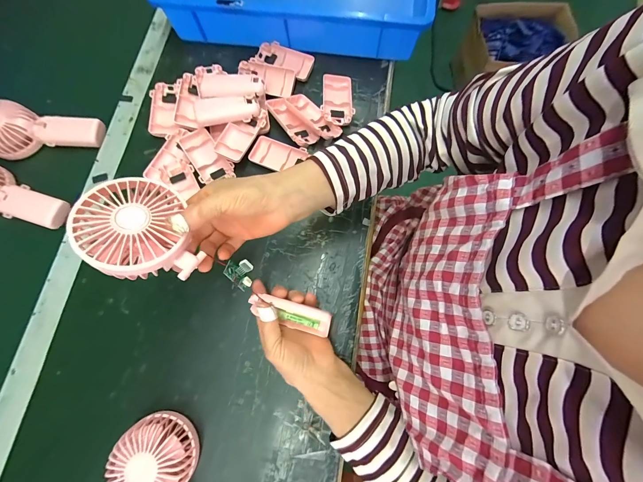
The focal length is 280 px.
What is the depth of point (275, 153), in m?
0.42
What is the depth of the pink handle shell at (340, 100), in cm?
44.8
